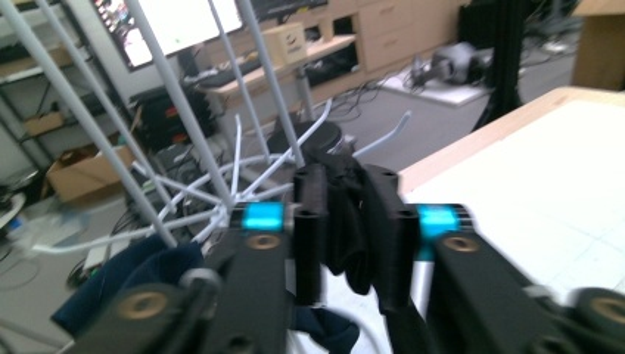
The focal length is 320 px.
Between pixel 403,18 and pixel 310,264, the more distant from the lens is pixel 403,18.
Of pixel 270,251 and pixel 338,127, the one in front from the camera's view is pixel 270,251.
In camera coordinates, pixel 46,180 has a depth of 2.29 m.
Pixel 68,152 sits 2.16 m from the camera.
